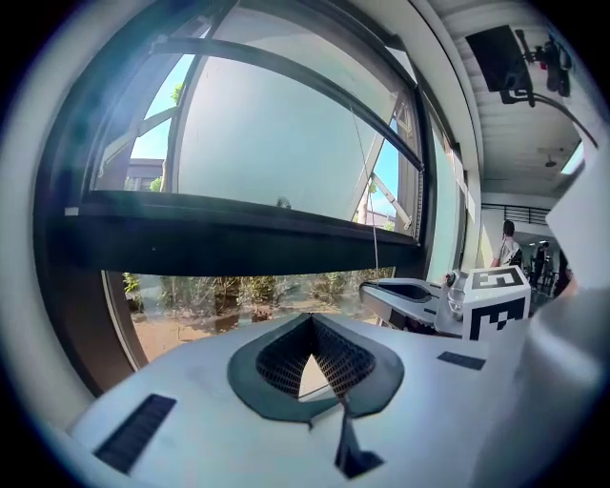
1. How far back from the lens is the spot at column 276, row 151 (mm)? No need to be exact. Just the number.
464
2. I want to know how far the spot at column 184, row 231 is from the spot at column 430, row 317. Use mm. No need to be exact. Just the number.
280
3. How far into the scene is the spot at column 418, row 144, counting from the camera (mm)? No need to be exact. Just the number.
422
